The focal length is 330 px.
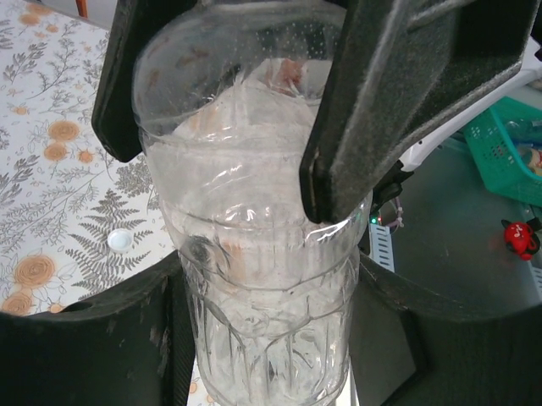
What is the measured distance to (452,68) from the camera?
81mm

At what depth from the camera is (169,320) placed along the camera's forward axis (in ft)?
0.30

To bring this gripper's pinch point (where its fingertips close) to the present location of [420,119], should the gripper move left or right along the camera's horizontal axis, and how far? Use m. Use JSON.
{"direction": "right", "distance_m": 0.031}

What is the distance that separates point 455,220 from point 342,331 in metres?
0.66

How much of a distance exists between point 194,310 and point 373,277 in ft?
0.19

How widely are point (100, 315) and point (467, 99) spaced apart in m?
0.09

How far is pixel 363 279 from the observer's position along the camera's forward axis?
0.10 m

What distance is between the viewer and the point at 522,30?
83mm

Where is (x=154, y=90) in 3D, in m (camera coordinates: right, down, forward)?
(-0.027, -0.027, 0.079)

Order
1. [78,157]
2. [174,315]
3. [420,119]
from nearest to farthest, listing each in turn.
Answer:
[420,119] < [174,315] < [78,157]

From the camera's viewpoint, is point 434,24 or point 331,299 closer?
point 434,24

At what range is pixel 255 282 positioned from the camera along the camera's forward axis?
0.283 ft

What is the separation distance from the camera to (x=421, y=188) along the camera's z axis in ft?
2.25

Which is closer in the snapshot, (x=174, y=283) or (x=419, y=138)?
(x=419, y=138)

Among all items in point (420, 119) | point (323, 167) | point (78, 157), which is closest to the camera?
point (323, 167)

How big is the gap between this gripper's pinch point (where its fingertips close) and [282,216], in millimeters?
75

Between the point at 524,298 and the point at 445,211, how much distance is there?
0.696 ft

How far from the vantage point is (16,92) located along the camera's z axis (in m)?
0.50

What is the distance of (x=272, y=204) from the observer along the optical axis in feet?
0.24

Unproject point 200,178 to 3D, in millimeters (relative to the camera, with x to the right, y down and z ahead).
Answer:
(-15, -6, 76)

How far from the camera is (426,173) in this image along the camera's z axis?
71.7 cm

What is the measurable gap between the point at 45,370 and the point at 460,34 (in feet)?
0.36

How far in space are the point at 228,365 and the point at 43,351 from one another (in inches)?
2.65

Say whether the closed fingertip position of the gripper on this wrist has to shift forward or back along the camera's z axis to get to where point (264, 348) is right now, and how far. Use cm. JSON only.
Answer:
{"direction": "back", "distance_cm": 5.0}

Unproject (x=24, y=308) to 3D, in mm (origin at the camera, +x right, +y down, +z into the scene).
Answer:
(-269, 116, 364)

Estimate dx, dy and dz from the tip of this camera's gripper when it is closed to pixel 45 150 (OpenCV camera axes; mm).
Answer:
(-315, -93, 314)
